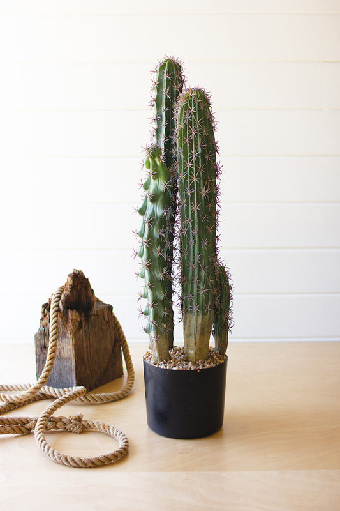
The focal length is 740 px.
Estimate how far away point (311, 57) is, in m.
2.055
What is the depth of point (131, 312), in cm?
216.0
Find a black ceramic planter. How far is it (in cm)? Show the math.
Location: (185, 400)
Edges: (146, 401), (224, 400)
Size in the image = √((224 − 146)² + (401 − 400)²) = 78 px
Physical size ≈ 13.6 cm
Distance = focal length × physical size / size in the image = 740 × 13.6 / 78 = 129.0 cm
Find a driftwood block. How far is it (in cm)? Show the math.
Location: (80, 338)
Edges: (75, 269), (88, 389)
Size in the image = √((88 − 75)² + (389 − 269)²) = 121 px
Physical size ≈ 24.8 cm
Distance = focal length × physical size / size in the image = 740 × 24.8 / 121 = 151.7 cm
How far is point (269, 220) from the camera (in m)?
2.114
